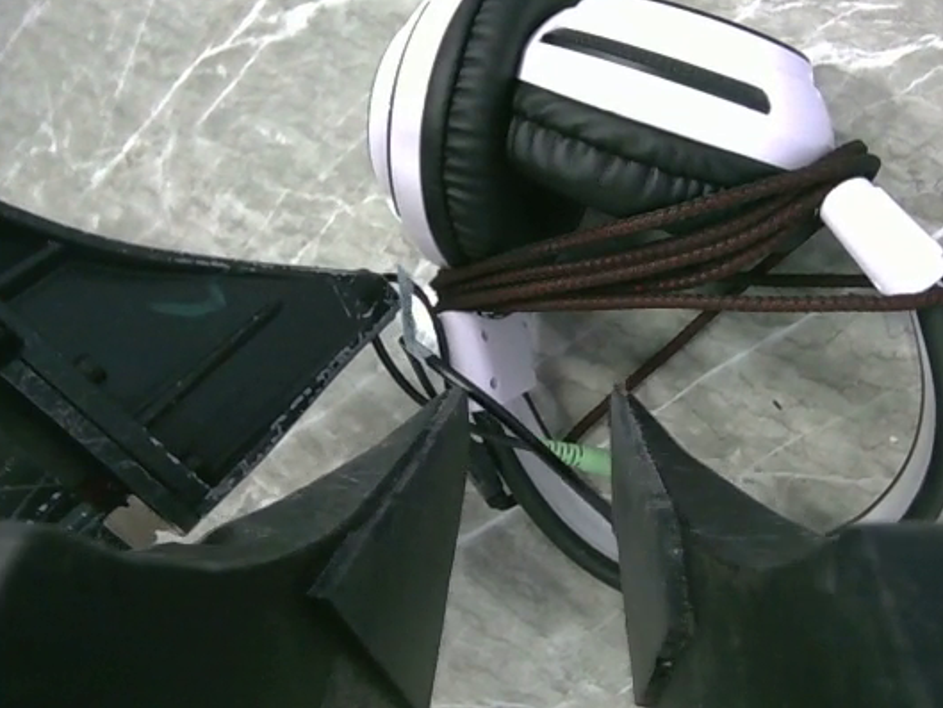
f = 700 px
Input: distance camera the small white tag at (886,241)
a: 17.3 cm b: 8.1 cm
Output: a
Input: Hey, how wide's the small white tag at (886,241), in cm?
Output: 1.6 cm
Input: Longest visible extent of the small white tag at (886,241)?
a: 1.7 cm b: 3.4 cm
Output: b
